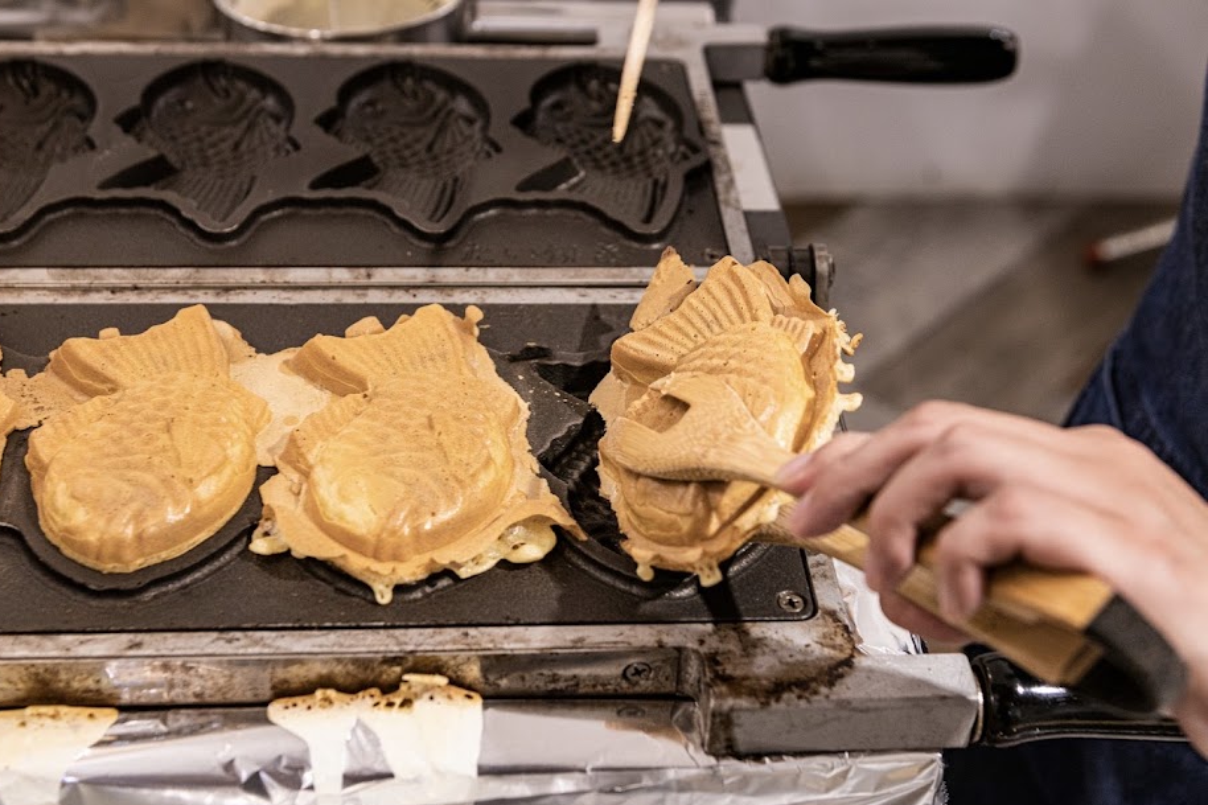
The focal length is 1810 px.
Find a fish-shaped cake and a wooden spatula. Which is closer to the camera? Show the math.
Fish-shaped cake: pixel (751, 365), depth ≈ 73.9 cm
Wooden spatula: pixel (1017, 591), depth ≈ 58.4 cm
Depths: 58.4 < 73.9
Answer: wooden spatula
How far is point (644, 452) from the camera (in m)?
0.73
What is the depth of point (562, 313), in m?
0.87
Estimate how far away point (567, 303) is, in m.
0.88
